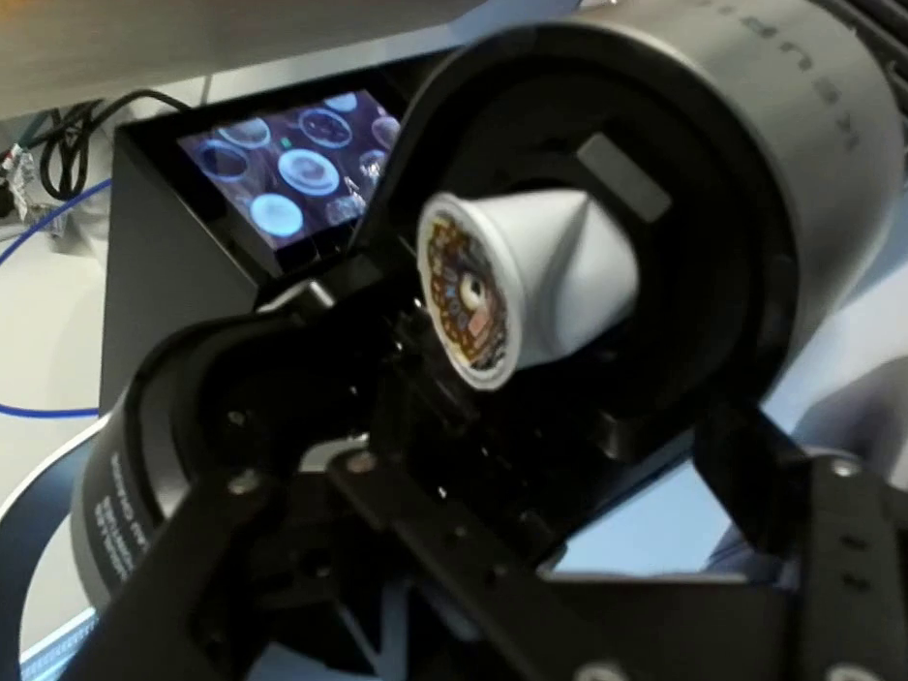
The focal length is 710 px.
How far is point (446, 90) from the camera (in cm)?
18.4
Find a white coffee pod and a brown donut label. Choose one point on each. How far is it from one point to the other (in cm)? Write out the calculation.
White coffee pod: pixel (526, 255), depth: about 15.1 cm
Brown donut label: pixel (466, 296), depth: about 16.9 cm
Difference across the image: about 1.4 cm
Depth difference = 16.9 - 15.1 = 1.8 cm
Total distance = sqrt(difference across the image^2 + depth difference^2) = sqrt(1.4^2 + 1.8^2) = 2.3 cm
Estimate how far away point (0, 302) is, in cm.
79.3
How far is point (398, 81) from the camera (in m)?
0.318
